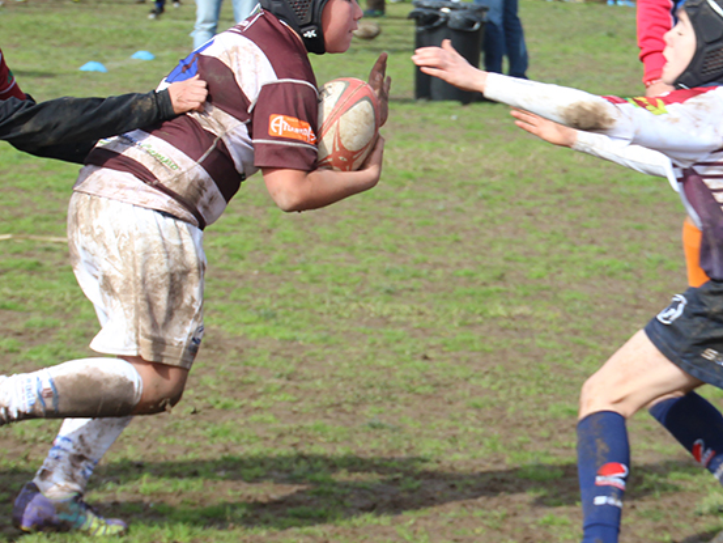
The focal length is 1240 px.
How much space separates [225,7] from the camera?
61.4 feet

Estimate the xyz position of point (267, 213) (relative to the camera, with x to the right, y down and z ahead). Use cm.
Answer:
(-65, -40, 859)

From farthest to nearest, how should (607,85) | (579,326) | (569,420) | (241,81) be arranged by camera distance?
(607,85), (579,326), (569,420), (241,81)

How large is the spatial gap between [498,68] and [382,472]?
9331mm

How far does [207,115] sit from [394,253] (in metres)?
3.85

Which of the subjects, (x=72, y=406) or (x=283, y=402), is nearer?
(x=72, y=406)

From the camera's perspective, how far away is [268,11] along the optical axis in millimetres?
3982

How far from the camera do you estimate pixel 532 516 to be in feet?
14.8

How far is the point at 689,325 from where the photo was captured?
12.9 feet

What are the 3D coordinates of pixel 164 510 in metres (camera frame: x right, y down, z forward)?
(-0.70, 0.85, 4.43)

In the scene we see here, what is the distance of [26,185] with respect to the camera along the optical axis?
8.90 meters

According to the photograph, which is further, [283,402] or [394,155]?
[394,155]

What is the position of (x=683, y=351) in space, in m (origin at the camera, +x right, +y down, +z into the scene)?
(1.02, 0.25, 3.92)

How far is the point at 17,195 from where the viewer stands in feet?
28.3

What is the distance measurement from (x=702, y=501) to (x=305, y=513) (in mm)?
1484

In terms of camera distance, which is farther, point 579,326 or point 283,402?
point 579,326

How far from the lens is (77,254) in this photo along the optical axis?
4.01 meters

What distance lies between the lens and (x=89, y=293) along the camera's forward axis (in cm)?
406

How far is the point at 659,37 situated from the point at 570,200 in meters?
3.68

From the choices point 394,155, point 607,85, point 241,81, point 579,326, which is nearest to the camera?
point 241,81

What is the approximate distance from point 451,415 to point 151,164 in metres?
2.03

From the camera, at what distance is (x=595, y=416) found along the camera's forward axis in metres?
4.04

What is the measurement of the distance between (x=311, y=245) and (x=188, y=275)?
12.6ft
